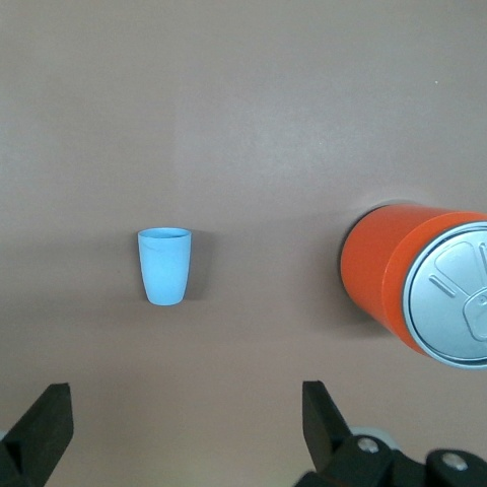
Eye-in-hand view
Prompt: What's the sideways correction so the jaws line up with the light-blue cup at pixel [165, 265]?
A: 5.3 cm left
B: 5.3 cm right
Response: A

Prompt: distance gripper fingertips→the big orange can at pixel [429, 290]?
A: 19.7 cm
B: 62.1 cm
C: 35.0 cm
D: 110.2 cm
Response: C

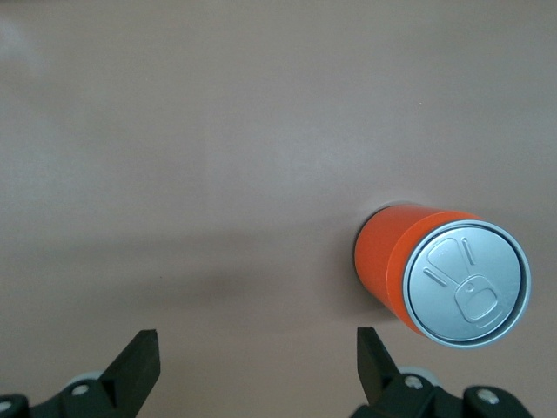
Prompt: What's the sideways correction so the jaws line up with the grey pull-tab lid at pixel [467, 282]?
A: 24.4 cm right
B: 24.4 cm left
Response: A

